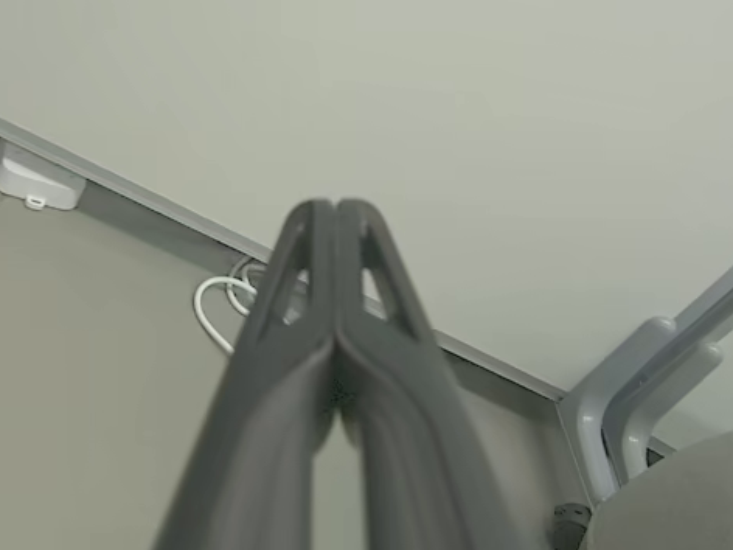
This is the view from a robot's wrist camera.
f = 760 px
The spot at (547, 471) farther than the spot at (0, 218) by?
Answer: About 230mm
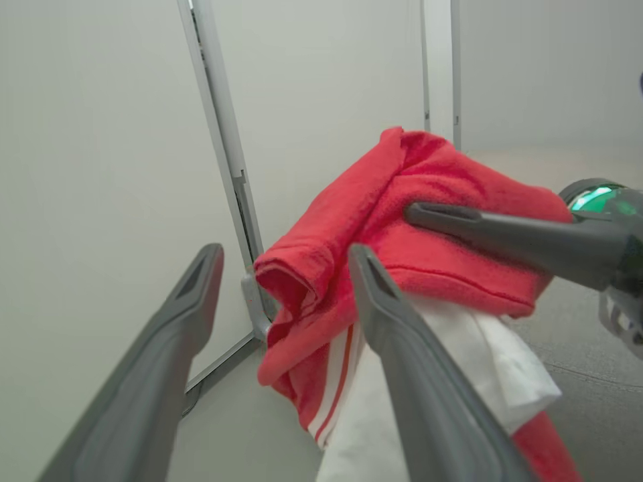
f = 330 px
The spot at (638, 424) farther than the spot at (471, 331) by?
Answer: About 174mm
